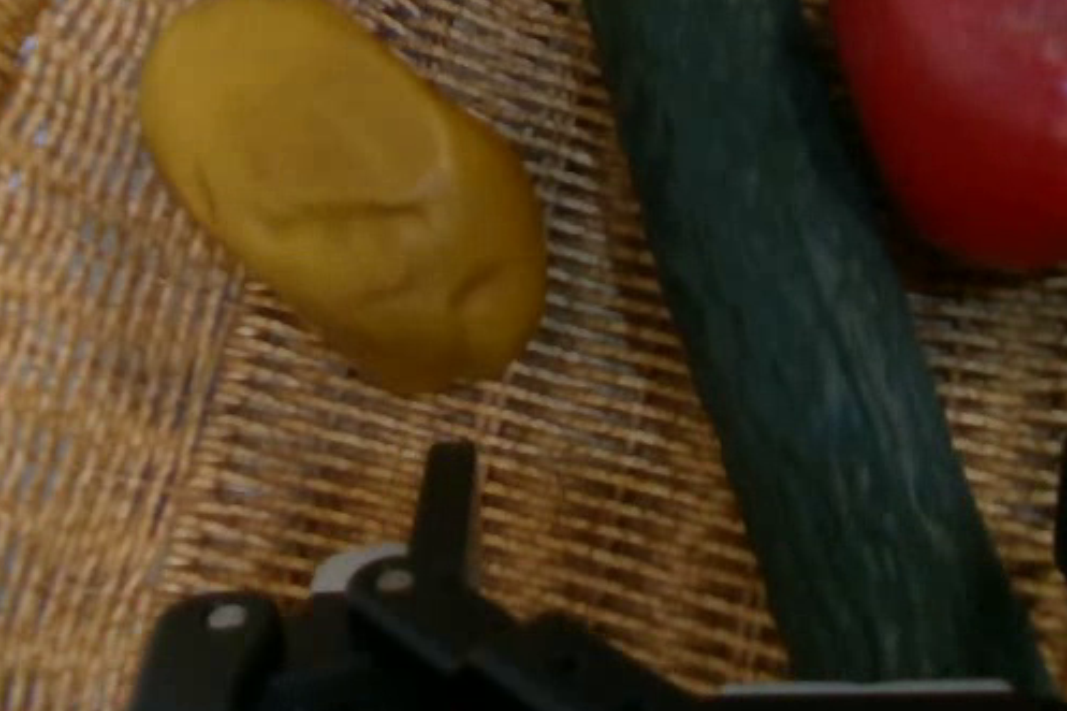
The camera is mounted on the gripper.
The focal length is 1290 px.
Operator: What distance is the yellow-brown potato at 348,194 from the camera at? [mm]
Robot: Close to 226 millimeters.
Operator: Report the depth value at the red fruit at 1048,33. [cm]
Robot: Approximately 20 centimeters.
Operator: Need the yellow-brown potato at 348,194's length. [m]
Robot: About 0.09 meters, I think.
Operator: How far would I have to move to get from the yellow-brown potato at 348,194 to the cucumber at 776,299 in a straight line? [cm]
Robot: Approximately 8 centimeters.
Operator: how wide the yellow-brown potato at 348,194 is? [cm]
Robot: Something like 5 centimeters.
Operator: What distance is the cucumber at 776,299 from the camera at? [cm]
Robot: Close to 22 centimeters.
